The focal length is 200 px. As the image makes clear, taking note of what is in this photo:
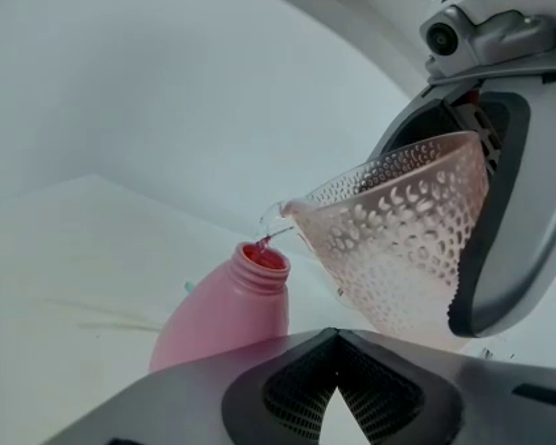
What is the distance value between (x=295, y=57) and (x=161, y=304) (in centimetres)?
55.5

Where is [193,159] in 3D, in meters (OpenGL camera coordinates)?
(-0.202, 0.147, -0.470)

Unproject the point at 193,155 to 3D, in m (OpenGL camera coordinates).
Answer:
(-0.202, 0.156, -0.468)

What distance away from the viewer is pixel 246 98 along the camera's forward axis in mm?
442

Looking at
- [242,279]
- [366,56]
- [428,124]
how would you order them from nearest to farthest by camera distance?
[242,279] < [428,124] < [366,56]

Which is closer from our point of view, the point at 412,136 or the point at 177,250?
the point at 412,136

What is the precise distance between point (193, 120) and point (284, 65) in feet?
0.815

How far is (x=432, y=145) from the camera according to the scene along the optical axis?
9.2 cm

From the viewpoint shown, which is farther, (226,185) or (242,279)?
(226,185)

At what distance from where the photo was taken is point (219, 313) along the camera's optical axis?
7.8cm

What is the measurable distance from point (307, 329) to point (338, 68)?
0.596 m

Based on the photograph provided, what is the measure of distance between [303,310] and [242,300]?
0.902 feet

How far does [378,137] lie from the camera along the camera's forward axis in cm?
49.0

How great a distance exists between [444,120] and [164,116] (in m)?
0.539

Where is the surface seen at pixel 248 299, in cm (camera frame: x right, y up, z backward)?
(-1.2, -3.0, -7.9)

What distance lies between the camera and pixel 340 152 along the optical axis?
1.627 ft

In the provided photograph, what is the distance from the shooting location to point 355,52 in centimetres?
41.8

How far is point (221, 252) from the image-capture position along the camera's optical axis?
0.378 m

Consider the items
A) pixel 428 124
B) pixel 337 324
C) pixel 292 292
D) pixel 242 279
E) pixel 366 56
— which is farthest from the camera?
pixel 366 56

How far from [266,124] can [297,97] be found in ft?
0.340

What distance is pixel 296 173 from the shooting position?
1.648ft

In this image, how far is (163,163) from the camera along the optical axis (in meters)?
0.465
